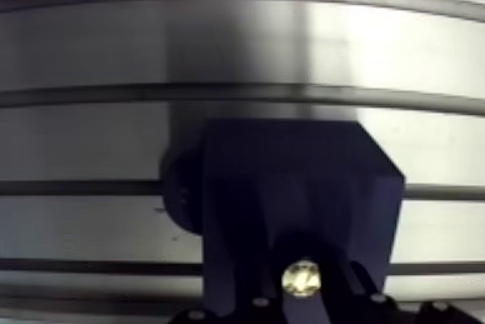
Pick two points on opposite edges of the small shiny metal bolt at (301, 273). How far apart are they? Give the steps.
True size ≈ 1.5 cm
Edge pixels: (301, 260), (301, 298)
Apparent size = 298 − 260 = 38 px
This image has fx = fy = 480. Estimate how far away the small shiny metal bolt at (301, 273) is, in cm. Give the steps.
Depth = focal length × true size ÷ apparent size = 480 × 1.5 ÷ 38 = 18.9 cm
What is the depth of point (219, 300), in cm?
18.7
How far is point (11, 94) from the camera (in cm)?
22.6
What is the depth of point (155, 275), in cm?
27.2
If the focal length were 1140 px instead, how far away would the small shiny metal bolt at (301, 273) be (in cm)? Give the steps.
Depth = focal length × true size ÷ apparent size = 1140 × 1.5 ÷ 38 = 45.0 cm
